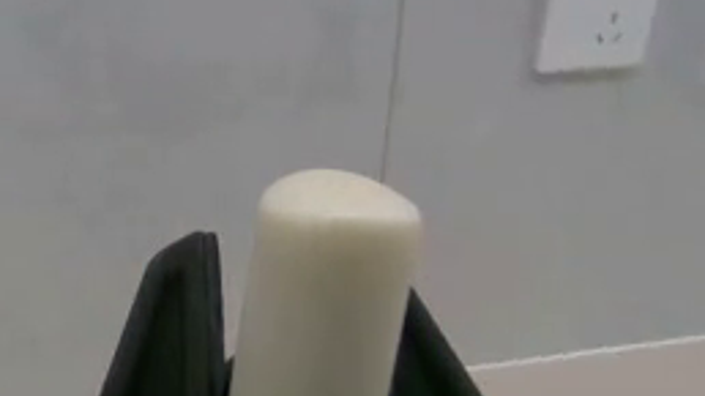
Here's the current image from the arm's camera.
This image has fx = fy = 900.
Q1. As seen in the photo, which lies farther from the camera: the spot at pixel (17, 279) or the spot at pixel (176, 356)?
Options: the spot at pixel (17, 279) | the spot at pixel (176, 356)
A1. the spot at pixel (17, 279)

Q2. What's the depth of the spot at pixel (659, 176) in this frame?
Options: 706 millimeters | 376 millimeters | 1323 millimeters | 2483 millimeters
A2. 706 millimeters

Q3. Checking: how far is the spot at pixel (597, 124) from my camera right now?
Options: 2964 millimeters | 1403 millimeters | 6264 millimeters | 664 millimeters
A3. 664 millimeters

